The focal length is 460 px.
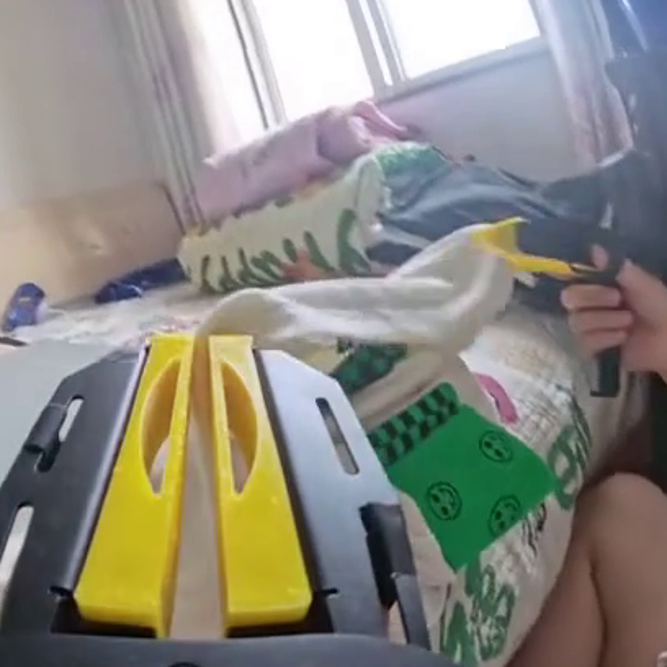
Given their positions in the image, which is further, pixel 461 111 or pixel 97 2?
pixel 97 2

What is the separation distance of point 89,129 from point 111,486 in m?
3.41

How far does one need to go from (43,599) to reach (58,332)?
6.692ft

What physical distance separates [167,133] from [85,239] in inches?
35.79

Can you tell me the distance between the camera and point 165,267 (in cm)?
277.5

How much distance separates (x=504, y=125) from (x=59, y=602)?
188.2 centimetres

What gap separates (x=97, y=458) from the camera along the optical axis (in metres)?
0.07

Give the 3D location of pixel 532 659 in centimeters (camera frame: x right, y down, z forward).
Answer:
(31.4, 44.9, 54.5)

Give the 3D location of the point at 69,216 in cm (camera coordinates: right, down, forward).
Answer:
(-171.8, -79.6, 262.6)

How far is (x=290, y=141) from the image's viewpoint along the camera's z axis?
1.58 meters

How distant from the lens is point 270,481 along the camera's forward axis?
0.264 feet

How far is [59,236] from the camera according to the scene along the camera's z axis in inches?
101.32

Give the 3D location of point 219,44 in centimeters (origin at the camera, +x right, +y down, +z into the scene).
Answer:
(-58.3, -172.7, 236.4)

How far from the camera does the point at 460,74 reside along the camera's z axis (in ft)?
5.39

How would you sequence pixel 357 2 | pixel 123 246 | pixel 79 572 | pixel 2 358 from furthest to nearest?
pixel 123 246
pixel 357 2
pixel 2 358
pixel 79 572

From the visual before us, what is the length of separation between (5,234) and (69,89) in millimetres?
1161

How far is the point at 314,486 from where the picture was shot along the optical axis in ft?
0.27

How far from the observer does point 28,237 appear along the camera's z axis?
240.9 cm

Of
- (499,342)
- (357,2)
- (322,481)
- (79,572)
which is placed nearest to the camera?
(79,572)

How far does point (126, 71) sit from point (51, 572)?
3.72 meters

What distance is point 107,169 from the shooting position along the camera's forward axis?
282.9 cm

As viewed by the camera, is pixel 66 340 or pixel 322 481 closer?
pixel 322 481

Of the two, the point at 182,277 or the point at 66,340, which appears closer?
the point at 66,340
